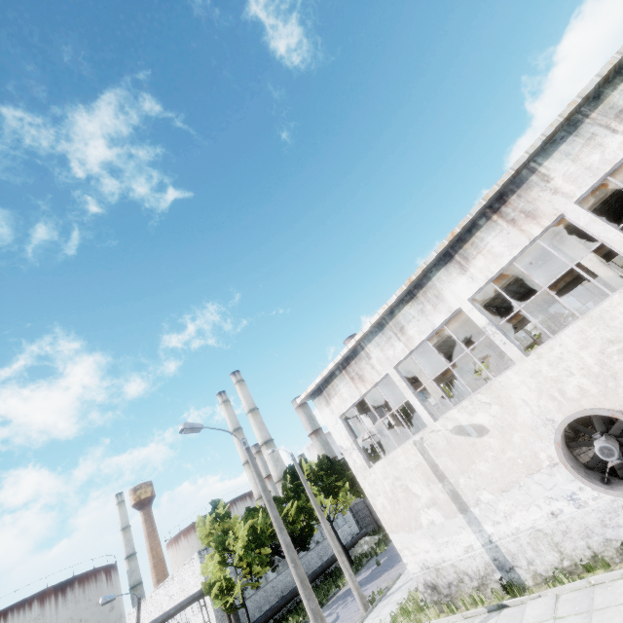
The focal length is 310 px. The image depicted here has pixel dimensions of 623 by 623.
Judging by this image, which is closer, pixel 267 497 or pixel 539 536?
pixel 539 536

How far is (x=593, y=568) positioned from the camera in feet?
29.1

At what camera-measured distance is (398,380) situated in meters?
13.2

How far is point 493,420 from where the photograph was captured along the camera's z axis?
10.7 metres

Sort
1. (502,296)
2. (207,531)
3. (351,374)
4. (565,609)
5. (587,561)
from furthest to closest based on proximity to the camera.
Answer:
(207,531), (502,296), (351,374), (587,561), (565,609)

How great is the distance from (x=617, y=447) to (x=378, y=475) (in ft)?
27.6

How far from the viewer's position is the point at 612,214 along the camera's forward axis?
68.1ft

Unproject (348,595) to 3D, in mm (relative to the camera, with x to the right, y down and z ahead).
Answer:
(2538, 19727, 21656)

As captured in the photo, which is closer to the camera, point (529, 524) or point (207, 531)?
point (529, 524)

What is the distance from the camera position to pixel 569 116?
9.23 m

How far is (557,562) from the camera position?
945 cm

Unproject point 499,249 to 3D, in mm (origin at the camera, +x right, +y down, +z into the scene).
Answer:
(6430, -2110, 10633)

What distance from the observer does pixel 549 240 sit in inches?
473

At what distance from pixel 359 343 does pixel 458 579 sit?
31.0 ft

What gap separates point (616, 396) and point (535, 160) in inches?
292

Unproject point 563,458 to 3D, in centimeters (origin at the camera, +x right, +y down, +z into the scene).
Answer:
(714, 419, 884)

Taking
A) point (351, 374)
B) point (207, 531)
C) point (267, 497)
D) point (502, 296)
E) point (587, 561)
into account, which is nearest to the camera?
point (587, 561)

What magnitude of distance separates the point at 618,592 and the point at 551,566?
5.68ft

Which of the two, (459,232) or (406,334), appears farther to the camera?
(406,334)

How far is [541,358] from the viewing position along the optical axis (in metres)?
9.79

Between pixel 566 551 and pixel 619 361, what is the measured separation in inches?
232

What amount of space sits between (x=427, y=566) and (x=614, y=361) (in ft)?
33.0

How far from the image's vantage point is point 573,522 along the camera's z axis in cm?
920
